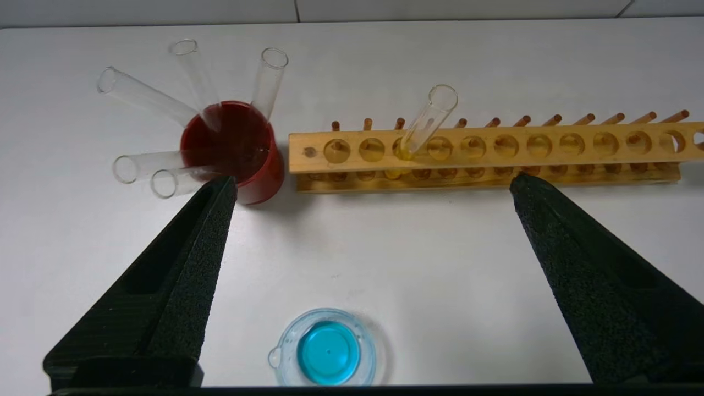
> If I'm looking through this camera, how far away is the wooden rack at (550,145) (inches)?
12.4 inches
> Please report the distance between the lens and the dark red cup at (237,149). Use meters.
0.336 meters
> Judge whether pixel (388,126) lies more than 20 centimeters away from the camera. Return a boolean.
true
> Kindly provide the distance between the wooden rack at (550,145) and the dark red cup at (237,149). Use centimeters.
28.7 centimeters
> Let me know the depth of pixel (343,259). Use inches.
14.8 inches
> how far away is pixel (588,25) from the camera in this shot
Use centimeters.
44.8 centimeters
